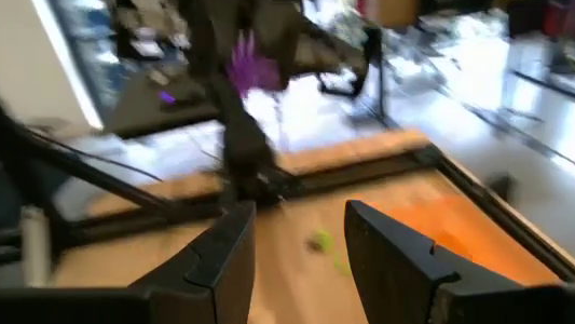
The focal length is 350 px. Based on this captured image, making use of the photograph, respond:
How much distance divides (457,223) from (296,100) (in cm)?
297.9

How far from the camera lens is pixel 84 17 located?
10.294ft

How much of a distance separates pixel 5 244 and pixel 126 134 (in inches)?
15.90

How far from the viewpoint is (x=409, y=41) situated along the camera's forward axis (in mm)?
3401

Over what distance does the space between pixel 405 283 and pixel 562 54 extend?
12.477 ft

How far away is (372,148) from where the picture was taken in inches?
30.67

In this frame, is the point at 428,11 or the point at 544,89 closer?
the point at 428,11

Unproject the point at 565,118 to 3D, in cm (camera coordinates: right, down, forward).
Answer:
(193.8, -30.6, 249.7)

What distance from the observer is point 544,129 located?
2416 mm

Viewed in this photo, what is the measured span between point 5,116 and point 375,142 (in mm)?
695

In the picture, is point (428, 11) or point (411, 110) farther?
point (411, 110)

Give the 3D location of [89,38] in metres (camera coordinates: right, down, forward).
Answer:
(-1.901, -1.183, 3.220)

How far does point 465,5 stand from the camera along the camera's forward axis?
6.924 feet

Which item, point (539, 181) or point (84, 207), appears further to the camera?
point (539, 181)

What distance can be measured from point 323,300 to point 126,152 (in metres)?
2.884

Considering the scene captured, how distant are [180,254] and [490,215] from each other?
0.600 m

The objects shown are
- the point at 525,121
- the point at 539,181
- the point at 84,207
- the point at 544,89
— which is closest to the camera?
the point at 84,207

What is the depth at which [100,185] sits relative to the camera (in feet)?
1.932

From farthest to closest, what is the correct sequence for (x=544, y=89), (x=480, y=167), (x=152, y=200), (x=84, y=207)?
(x=544, y=89) → (x=480, y=167) → (x=84, y=207) → (x=152, y=200)

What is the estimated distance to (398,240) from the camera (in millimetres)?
78

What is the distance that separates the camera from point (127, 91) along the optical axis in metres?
1.228

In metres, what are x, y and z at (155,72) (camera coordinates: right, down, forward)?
(-0.528, -0.357, 1.371)

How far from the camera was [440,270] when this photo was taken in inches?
2.57
